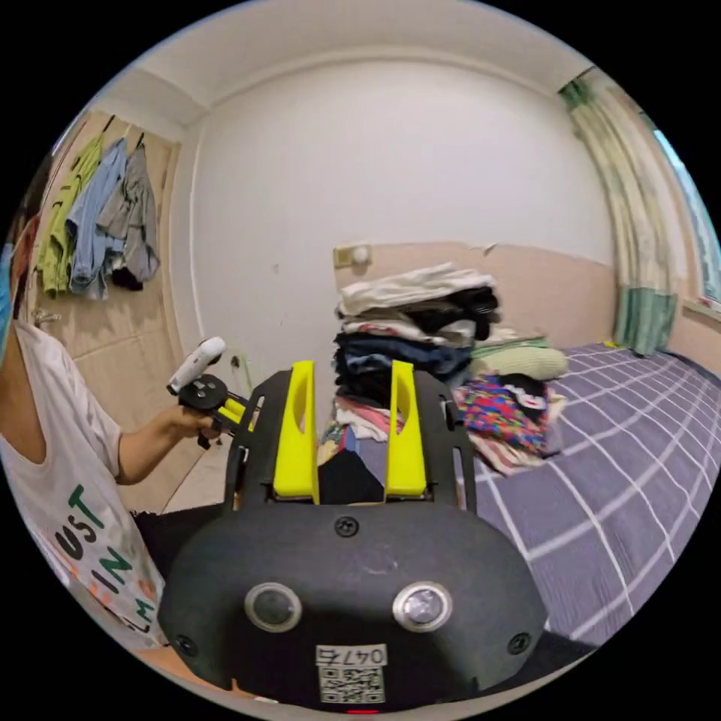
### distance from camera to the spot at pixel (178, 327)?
Its depth is about 52.5 inches.

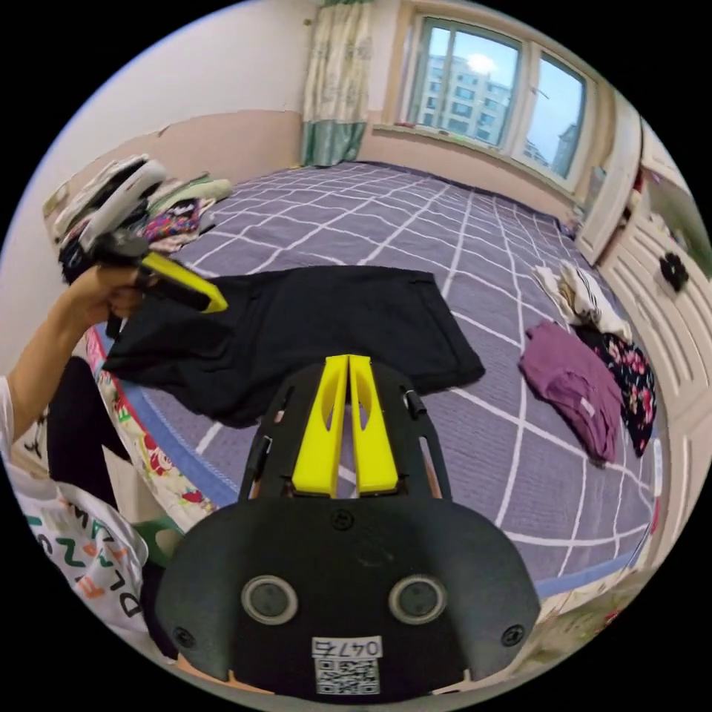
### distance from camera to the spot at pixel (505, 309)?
Its depth is about 18.5 inches.

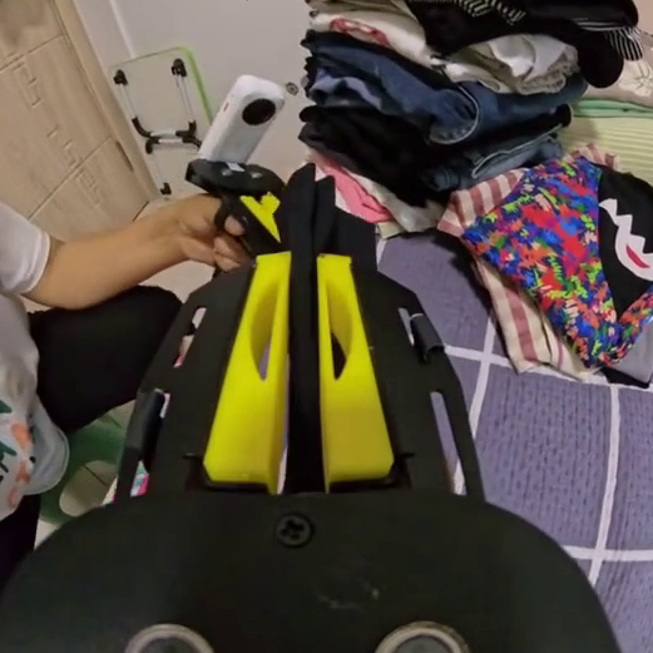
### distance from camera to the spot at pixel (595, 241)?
Its depth is about 14.8 inches.

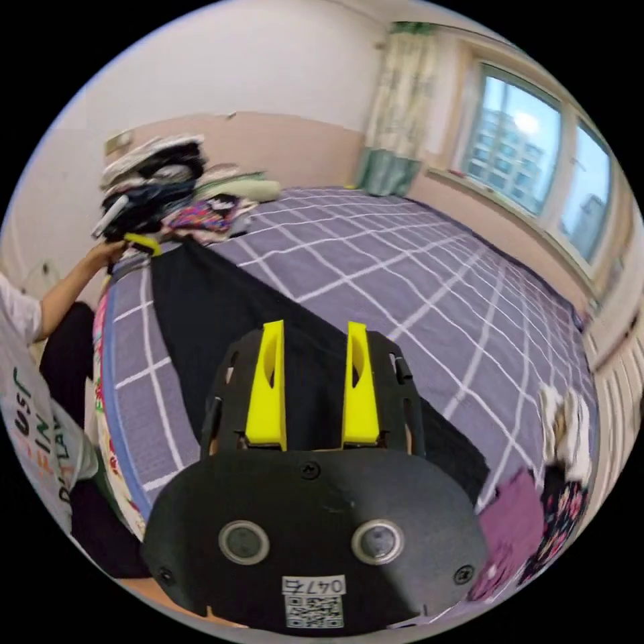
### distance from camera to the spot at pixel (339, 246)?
Its depth is about 27.4 inches.

